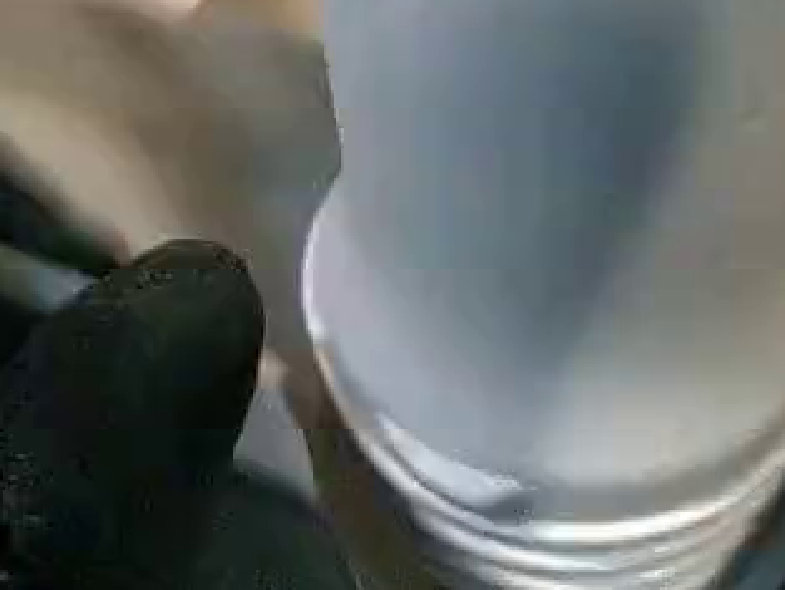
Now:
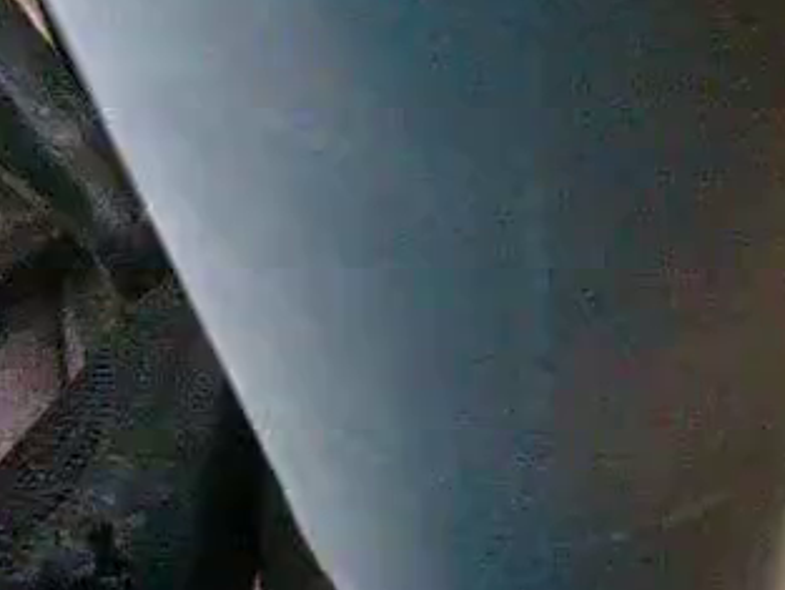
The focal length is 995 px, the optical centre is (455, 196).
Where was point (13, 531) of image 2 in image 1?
on the gripper
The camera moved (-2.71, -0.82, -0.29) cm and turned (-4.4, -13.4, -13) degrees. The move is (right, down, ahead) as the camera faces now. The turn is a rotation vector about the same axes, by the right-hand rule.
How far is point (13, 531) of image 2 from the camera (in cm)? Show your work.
Same point in image 1: it moves with the camera, so can't triangulate
Depth by eye ≈ 6.5 cm
